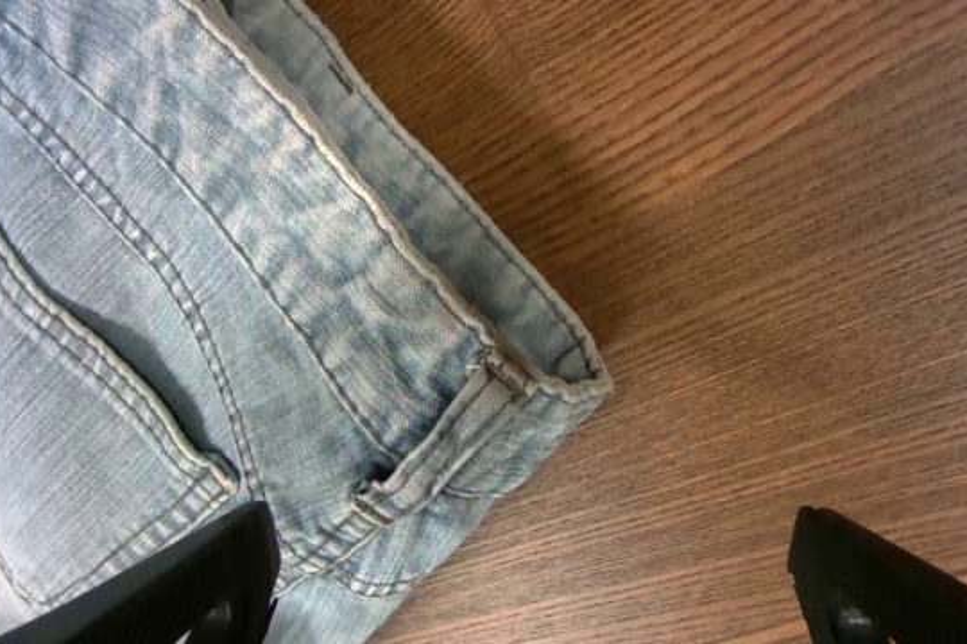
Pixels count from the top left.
the denim at pixel (x=278, y=333) approach depth from fingertips	0.060 meters.
the pocket at pixel (x=99, y=485) range from camera	0.174 meters.
lateral correction for the denim at pixel (x=278, y=333)	Left.
the pocket at pixel (x=99, y=485) sideways distance from gripper	0.136 meters left.
